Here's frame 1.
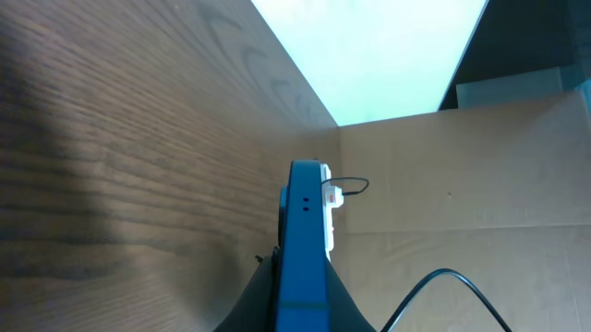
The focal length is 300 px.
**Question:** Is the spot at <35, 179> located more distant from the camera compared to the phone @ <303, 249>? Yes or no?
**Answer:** yes

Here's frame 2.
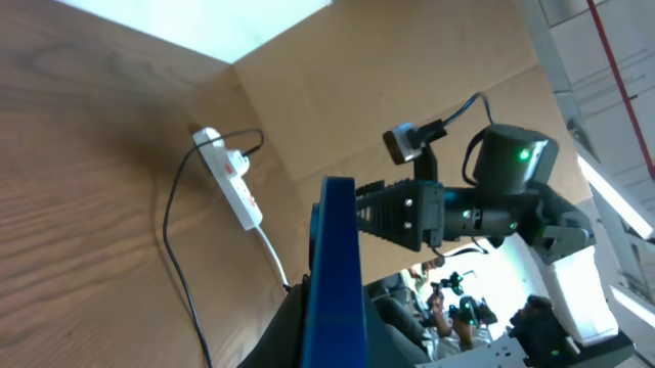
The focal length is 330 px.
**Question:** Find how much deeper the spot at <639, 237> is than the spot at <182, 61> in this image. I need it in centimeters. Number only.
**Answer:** 219.0

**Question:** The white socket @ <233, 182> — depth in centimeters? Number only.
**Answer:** 62.4

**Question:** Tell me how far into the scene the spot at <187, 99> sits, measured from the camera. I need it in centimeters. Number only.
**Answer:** 66.0

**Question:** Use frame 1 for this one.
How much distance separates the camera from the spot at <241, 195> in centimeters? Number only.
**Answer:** 36.8

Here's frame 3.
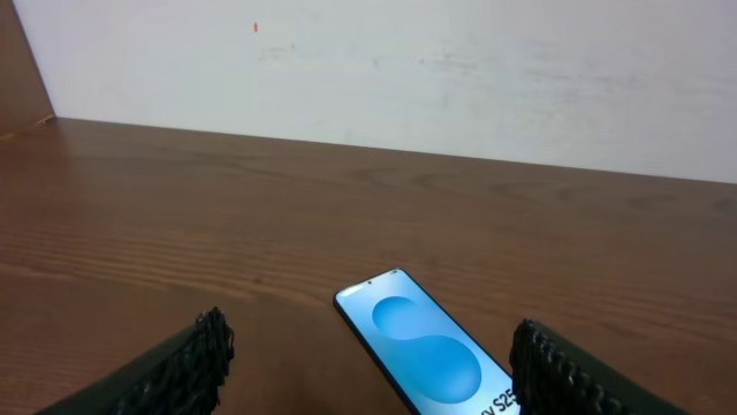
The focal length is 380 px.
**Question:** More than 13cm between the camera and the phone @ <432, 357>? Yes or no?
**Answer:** yes

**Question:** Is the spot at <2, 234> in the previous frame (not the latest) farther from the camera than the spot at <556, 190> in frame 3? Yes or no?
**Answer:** no

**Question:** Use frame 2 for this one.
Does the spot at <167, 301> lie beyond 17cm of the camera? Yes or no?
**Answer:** yes

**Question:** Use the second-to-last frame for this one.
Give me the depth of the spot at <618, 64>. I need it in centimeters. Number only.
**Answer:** 269.3

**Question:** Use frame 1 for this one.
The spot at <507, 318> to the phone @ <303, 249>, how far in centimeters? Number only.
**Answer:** 113.7

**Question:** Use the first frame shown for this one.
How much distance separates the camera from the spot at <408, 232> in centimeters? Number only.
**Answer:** 104.3

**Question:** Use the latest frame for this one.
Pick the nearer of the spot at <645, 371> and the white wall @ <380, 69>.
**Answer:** spot at <645, 371>

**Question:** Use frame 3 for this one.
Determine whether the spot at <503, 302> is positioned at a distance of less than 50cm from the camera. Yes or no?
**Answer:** yes

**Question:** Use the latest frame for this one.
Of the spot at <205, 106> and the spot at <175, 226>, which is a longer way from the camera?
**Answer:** spot at <205, 106>

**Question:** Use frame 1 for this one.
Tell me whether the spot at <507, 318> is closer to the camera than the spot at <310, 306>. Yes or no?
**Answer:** no

